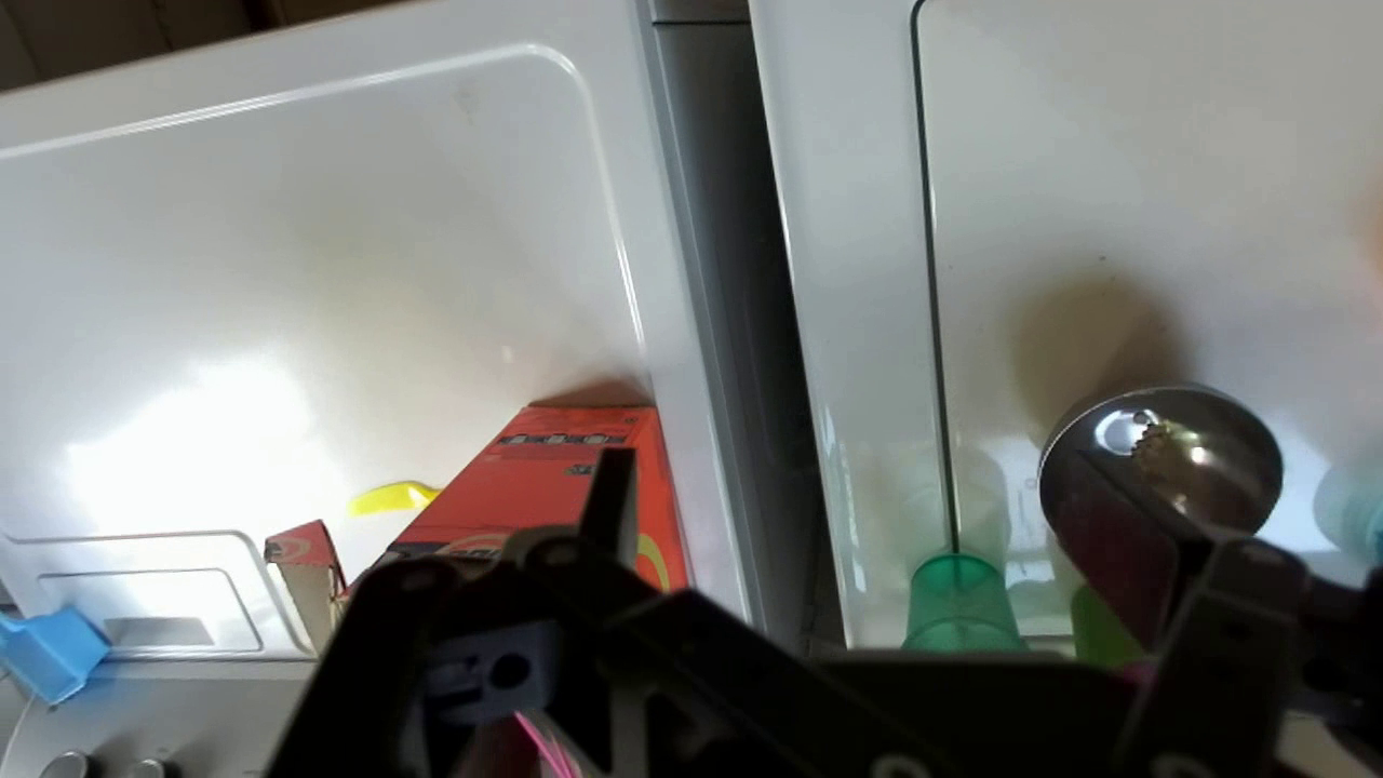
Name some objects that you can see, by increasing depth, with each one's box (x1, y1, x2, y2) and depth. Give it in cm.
1. metal bowl: [1038, 385, 1284, 535]; 45.1 cm
2. red cardboard box: [265, 406, 688, 650]; 47.4 cm
3. green plastic cup: [903, 553, 1026, 653]; 52.4 cm
4. yellow plastic object: [348, 481, 440, 517]; 62.4 cm
5. blue plastic scoop: [0, 607, 109, 705]; 72.4 cm

